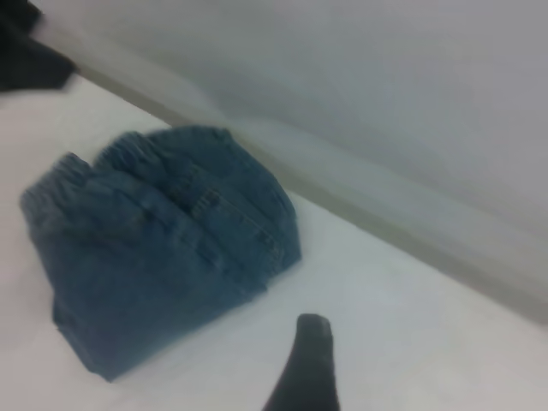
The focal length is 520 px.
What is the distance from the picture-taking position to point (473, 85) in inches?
17.19

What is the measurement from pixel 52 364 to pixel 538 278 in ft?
1.814

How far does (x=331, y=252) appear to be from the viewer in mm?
622

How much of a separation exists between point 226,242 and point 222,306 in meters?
0.073

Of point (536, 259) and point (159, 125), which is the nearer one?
point (536, 259)

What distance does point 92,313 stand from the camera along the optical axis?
58.5 cm

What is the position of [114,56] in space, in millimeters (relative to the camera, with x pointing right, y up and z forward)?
(-225, 224, 762)

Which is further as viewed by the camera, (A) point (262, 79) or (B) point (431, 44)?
(A) point (262, 79)

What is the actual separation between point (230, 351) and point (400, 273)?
0.213m

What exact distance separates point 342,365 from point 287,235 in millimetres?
162

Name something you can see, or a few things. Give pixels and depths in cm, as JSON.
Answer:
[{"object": "pants", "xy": [163, 247], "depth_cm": 61.0}]

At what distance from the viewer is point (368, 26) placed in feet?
1.449

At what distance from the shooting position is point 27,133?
73.5 centimetres

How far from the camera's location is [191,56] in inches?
25.48

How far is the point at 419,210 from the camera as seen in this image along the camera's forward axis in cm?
63.3

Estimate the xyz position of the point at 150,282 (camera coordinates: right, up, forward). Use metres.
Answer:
(-0.137, -0.084, 0.602)

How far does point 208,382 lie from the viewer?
0.565m

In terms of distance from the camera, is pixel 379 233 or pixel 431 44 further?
pixel 379 233
